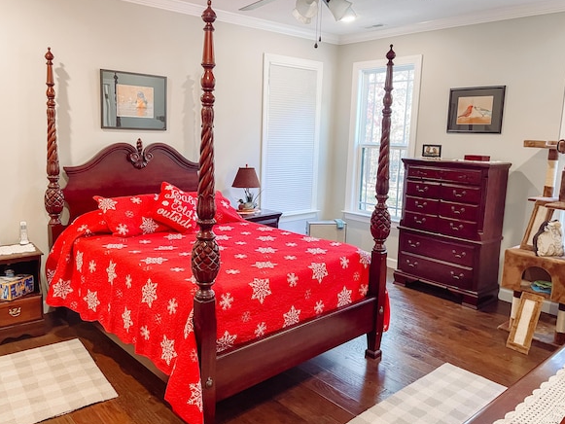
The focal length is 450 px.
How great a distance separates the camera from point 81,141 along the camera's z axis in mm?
3792

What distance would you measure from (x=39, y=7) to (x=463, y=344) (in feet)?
13.9

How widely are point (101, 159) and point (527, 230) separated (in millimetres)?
3637

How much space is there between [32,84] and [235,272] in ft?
7.75

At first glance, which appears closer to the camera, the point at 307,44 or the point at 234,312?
the point at 234,312

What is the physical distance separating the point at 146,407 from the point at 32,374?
0.86 metres

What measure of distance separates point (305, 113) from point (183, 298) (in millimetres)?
3683

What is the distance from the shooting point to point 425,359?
3.26 meters

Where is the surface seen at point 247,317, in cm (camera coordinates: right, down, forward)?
(-19, 58, 244)

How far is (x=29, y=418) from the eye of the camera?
7.96 ft

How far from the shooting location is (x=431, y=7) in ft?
13.7

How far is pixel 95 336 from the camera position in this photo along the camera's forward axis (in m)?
3.42

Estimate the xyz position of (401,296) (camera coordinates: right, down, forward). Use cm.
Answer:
(119, 85, 455)

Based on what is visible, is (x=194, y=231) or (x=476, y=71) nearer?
(x=194, y=231)

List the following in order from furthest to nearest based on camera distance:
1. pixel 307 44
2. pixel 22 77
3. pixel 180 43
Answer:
pixel 307 44 → pixel 180 43 → pixel 22 77

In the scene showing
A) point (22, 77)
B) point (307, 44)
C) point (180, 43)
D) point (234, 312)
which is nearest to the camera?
point (234, 312)

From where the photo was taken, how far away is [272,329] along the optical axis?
259 centimetres

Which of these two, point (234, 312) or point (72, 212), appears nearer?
point (234, 312)

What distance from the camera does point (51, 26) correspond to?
351cm

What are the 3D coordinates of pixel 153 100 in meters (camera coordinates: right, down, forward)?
(-1.21, -1.04, 4.13)

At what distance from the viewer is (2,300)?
3.24 meters

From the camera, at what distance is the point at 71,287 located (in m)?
3.37

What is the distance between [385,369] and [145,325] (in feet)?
5.44
